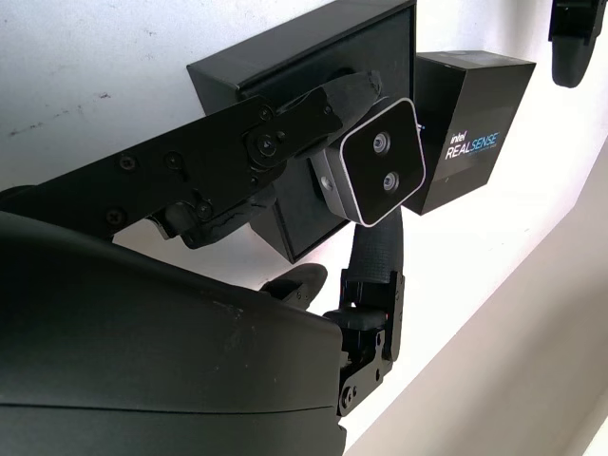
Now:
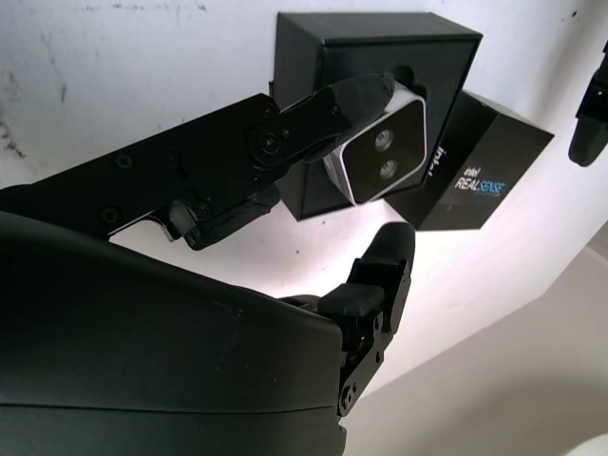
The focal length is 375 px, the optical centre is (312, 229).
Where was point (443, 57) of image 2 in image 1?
[382, 42]
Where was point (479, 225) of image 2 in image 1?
[484, 181]
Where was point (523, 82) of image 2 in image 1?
[484, 17]
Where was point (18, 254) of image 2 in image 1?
on the gripper
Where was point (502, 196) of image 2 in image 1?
[499, 144]
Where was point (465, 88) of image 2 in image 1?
[419, 54]
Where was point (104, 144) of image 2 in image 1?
hidden
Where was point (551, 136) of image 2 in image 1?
[533, 65]
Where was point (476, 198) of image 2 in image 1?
[472, 158]
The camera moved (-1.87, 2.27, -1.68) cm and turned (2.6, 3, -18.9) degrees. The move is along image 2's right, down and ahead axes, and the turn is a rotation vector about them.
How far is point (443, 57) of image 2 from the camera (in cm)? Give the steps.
In image 1: (382, 42)
Lens distortion: small
With the camera's turn undone = (382, 42) rotated by (-2.6, -3, 18.9) degrees = (413, 93)
Shift in y = 93 - 57 = 36 px
Pixels from centre = 93 - 229 = -136 px
Depth = (focal length * move down - pixels from centre * move ahead) / shift = (375 * 2.27 - (-136) * (-1.68)) / 36 = (851.25 - 228.48) / 36 = 622.77 / 36 = 17.3 cm
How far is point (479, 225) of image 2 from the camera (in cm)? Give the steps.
In image 1: (484, 181)
Lens distortion: small
With the camera's turn undone = (484, 181) rotated by (-2.6, -3, 18.9) degrees = (464, 252)
Shift in y = 252 - 225 = 27 px
Pixels from centre = 252 - 229 = 23 px
Depth = (focal length * move down - pixels from centre * move ahead) / shift = (375 * 2.27 - 23 * (-1.68)) / 27 = (851.25 - (-38.64)) / 27 = 889.89 / 27 = 33.0 cm
